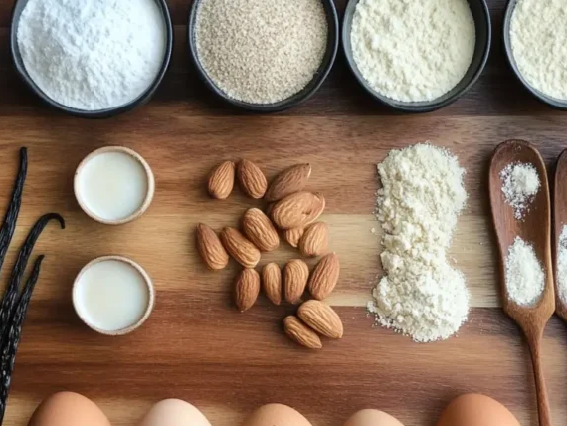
how far away is the bowl of white flour near x=92, y=34 from the dark wooden spoon near x=544, y=303
Give it in centimetres. Roughly is fine. Digits only.
Answer: 21
What's the distance to the pile of almond flour near x=421, y=244 from the camera position (centimetres)? Roughly is fine. Digits only.
Answer: 40
How far away from the viewer does the bowl of white flour near x=92, y=34 sit (centimetres)? Roughly is fine. Digits only.
Answer: 39
Estimate the distance between the camera and the surface at x=214, y=158. Give it in centimetres. Roughly is fine. Digits only.
Answer: 41
Work out how far the dark wooden spoon near x=544, y=303 is from the camera's viewpoint. Give it in centimetres. Roughly is fine. Digits only.
Answer: 40
If I'm looking through this camera, how far away is the surface at x=516, y=225 (centimetres)? Roughly is fine. Digits only.
Answer: 41
distance from camera to the surface at x=365, y=309 (centimetres)? Roughly is fine. Digits only.
Answer: 41
what is distance between the pile of almond flour near x=421, y=244 and the surface at x=365, y=309
Give it in centimetres. Roughly is fine. Digits only.
Answer: 4
